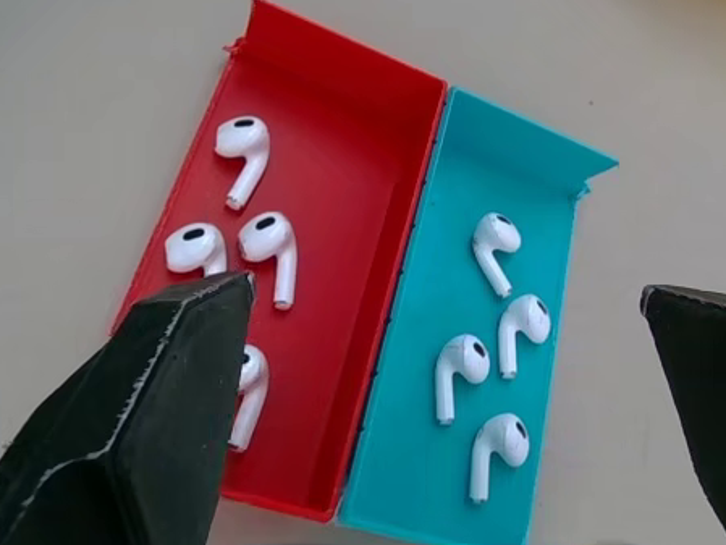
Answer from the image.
Input: Distance of the spot at (526, 490) from camera < 10cm? Yes or no?
Output: No
Input: Check whether the distance from the camera to the tray we count white earbuds near (458, 463) exceeds 44cm. Yes or no?
Output: No
Input: Find the real distance, not the image one, between the teal-and-red tray near (419, 177) and the tray we count white earbuds near (458, 463). In centimetres, please.
Output: About 9.6cm
Input: Distance of the spot at (384, 194) relative to the spot at (409, 506)? In centimetres, please.
Output: About 10.6cm
Input: Distance of the spot at (405, 335) relative to the spot at (526, 490)? In centimetres, please.
Output: About 6.7cm
Input: I'd like the distance from the camera to the teal-and-red tray near (419, 177). In centimetres, please.
Output: About 21.0cm
Input: For this image, determine the depth of the spot at (516, 274). In centimetres, please.
Output: About 24.0cm
Input: How far are the spot at (363, 38) and the spot at (238, 359) from each other? In centimetres, please.
Output: About 18.3cm
